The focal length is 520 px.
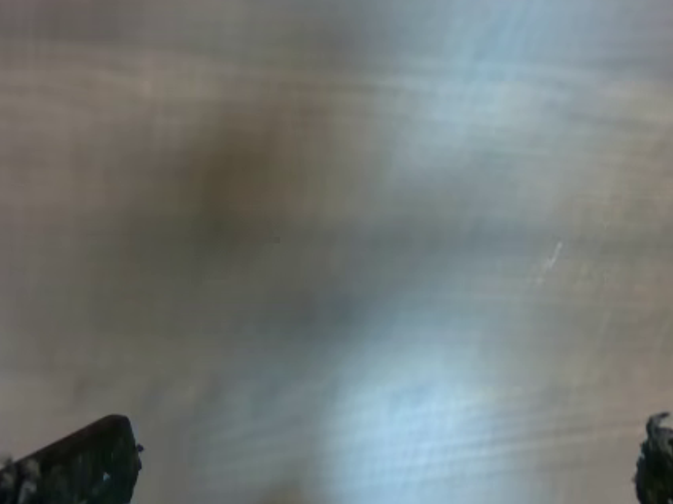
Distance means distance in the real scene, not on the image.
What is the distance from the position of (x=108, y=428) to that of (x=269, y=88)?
17.8cm

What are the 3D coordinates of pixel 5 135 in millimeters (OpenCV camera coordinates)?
(-148, -52, 251)

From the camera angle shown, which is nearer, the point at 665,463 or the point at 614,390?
the point at 665,463

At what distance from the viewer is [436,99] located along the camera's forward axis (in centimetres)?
23.2

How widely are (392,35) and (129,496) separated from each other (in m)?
0.20

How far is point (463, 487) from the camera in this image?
295 mm

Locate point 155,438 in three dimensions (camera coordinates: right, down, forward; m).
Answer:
(-0.100, 0.104, 0.296)

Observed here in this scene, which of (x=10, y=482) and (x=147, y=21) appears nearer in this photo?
(x=10, y=482)

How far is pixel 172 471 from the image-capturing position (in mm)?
302

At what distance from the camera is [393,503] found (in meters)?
0.30

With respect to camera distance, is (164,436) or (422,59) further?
(164,436)

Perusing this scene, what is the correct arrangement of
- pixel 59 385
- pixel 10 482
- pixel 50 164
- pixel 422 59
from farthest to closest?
pixel 59 385
pixel 50 164
pixel 422 59
pixel 10 482

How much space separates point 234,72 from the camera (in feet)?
0.77

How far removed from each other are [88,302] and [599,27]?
10.85 inches

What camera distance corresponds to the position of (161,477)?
0.30m

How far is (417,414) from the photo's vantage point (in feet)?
0.92

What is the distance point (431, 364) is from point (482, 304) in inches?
1.70

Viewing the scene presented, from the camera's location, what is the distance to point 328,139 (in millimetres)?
241

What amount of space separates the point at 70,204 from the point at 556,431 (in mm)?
280

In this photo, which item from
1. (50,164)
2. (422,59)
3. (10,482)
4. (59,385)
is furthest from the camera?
(59,385)

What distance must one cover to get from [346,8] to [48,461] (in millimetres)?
204

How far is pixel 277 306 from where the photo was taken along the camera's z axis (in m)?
0.27

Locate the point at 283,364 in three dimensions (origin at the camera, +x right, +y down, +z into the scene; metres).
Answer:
(-0.027, 0.060, 0.277)
